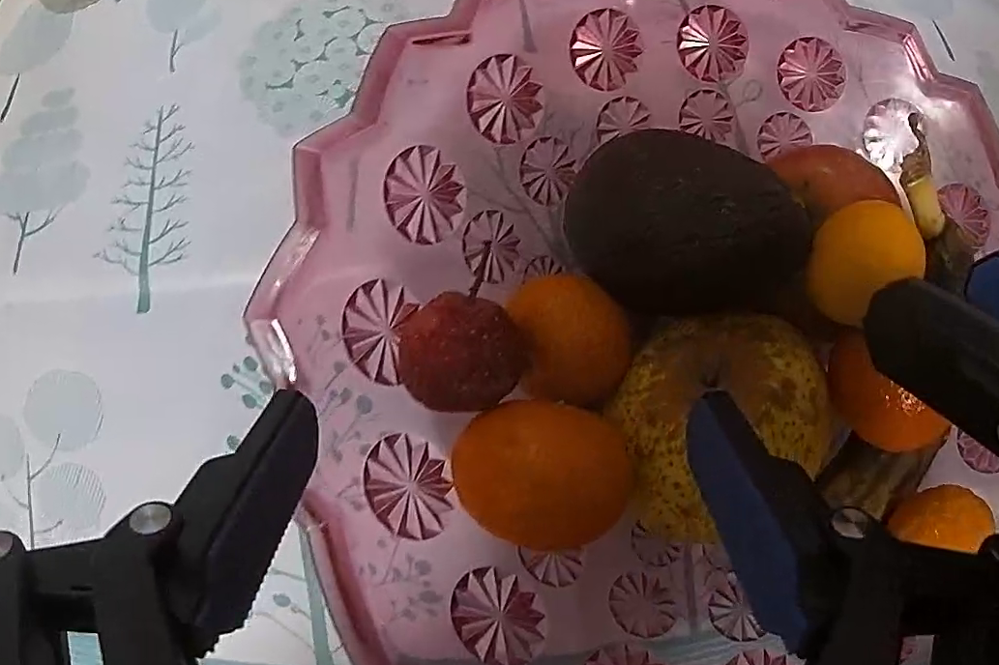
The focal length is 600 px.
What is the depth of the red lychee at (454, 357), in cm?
15.1
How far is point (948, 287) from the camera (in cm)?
14.9
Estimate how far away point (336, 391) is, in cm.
14.1
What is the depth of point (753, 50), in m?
0.205
